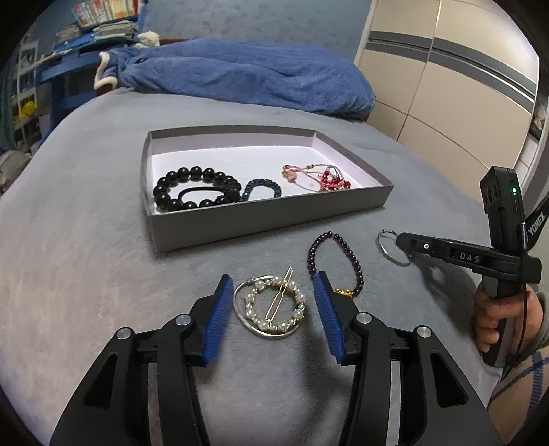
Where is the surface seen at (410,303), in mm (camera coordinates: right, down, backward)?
(123, 70, -153)

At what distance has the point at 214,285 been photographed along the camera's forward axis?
0.134 m

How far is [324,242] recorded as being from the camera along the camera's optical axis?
0.191m

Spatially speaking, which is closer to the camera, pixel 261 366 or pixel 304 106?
pixel 261 366

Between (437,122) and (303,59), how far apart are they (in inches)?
38.21

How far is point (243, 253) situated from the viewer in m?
0.161

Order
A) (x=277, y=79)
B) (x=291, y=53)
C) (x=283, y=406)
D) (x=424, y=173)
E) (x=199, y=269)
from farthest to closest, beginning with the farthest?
(x=291, y=53) > (x=277, y=79) > (x=424, y=173) > (x=199, y=269) > (x=283, y=406)

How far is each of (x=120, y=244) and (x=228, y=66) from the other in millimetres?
952

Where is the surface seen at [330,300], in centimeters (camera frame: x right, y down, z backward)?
(2.5, 3.3, -8.9)

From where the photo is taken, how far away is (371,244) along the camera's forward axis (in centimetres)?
20.5

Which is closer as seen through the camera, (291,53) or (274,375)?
(274,375)

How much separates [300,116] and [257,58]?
0.530m

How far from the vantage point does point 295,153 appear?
0.339m

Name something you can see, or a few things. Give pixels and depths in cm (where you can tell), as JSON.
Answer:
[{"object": "grey tray", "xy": [240, 223], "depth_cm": 15.9}, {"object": "blue bracelet", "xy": [263, 187]}, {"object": "blue blanket", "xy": [240, 69], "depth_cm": 74.3}, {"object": "pearl ring hair clip", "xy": [275, 304]}, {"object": "dark red bead bracelet", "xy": [353, 261]}]

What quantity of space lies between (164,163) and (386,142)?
84.8 centimetres

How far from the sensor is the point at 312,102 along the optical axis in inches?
34.18

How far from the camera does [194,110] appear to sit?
1.571 ft

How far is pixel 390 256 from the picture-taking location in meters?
0.196
